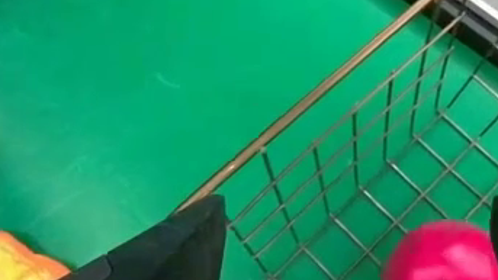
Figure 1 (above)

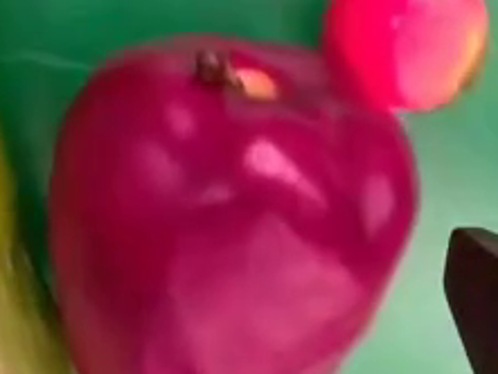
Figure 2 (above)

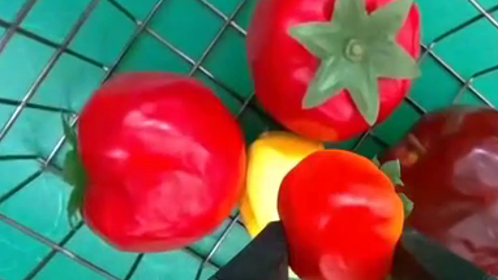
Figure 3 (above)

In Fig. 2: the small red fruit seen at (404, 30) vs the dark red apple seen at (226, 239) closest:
the dark red apple
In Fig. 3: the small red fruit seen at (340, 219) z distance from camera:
3.5 in
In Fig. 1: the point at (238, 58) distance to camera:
13.0 in
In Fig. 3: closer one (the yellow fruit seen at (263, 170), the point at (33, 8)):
the yellow fruit seen at (263, 170)
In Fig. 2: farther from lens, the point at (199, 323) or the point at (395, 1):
the point at (395, 1)
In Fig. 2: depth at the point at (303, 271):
4.7 in
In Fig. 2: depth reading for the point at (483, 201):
7.8 in
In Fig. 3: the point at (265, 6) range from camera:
6.0 in
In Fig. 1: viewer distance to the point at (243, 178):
11.8 in
